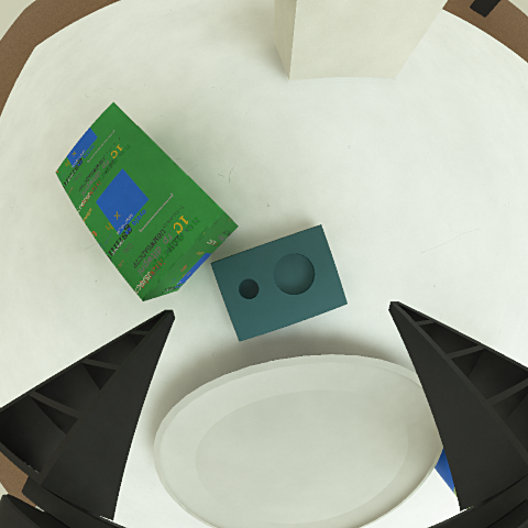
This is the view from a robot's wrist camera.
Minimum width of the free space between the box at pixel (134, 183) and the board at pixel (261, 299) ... 0.004 m
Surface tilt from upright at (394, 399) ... 74 degrees
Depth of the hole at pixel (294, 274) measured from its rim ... 0.004 m
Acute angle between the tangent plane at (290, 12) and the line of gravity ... 0 degrees
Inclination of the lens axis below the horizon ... 88 degrees
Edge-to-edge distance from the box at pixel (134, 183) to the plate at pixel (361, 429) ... 0.051 m
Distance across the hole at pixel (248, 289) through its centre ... 0.010 m
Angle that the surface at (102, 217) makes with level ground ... 0 degrees
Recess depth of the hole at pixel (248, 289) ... 0.008 m
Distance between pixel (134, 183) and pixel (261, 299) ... 0.082 m
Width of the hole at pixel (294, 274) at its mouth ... 0.021 m
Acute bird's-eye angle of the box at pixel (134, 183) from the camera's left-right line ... 45 degrees
